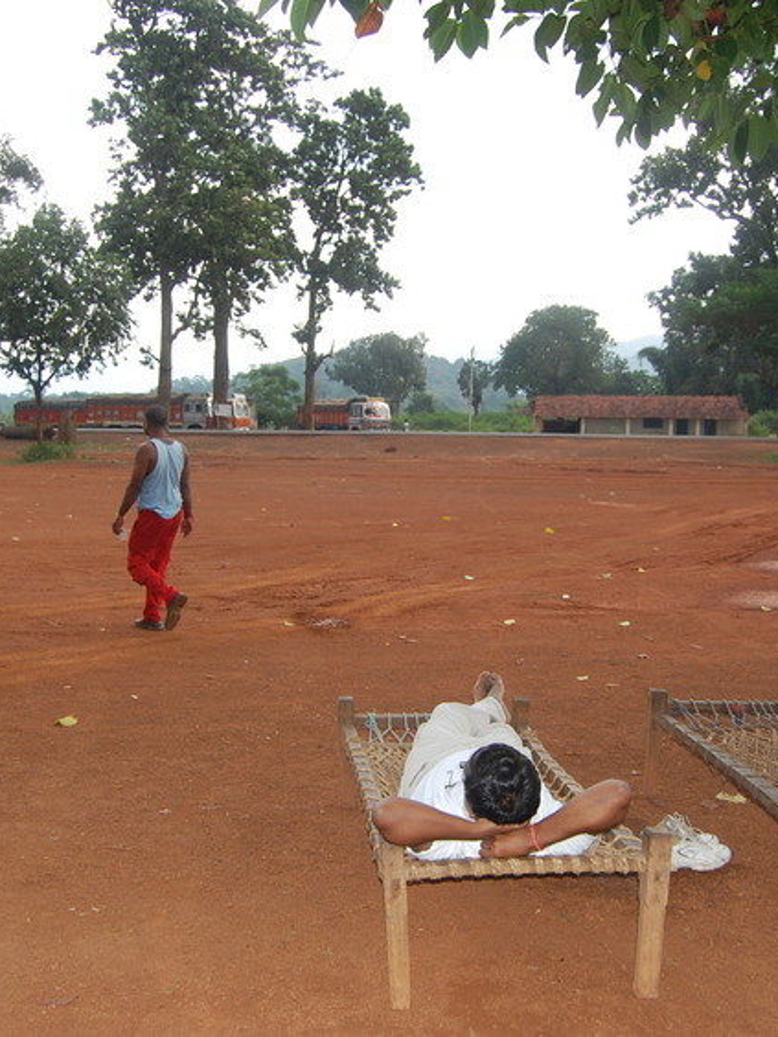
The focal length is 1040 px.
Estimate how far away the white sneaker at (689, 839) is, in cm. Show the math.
Opposite edges: (658, 824), (727, 865)
Real size across the line of sight: about 30.4 cm
Size in the image = sqrt((727 - 658)^2 + (865 - 824)^2) = 80 px
Depth = focal length * real size / size in the image = 1040 * 30.4 / 80 = 395.2 cm
